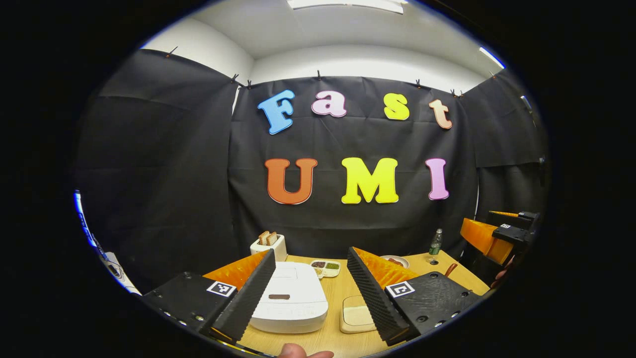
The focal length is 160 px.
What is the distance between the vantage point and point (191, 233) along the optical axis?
58.4 centimetres

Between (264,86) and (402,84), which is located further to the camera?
(264,86)

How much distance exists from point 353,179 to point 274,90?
2.848 feet

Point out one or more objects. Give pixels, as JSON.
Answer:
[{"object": "wooden table", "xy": [338, 332]}]

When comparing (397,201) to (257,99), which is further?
(257,99)

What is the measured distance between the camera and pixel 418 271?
50.5 centimetres

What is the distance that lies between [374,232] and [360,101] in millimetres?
898

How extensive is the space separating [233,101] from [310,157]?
728mm

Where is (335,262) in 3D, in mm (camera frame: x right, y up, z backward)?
(89, -462, -689)

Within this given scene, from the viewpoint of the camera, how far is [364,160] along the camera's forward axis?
0.85 meters

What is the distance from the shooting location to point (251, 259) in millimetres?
109

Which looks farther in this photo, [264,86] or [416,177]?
[264,86]

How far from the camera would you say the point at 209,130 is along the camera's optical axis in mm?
728

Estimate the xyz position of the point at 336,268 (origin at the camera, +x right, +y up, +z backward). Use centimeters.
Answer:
(9.0, -46.3, -62.4)

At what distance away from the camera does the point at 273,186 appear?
89.7 centimetres

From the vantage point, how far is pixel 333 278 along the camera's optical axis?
0.56 m

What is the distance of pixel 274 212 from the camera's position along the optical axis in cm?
87.6

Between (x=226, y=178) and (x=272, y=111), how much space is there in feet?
1.85
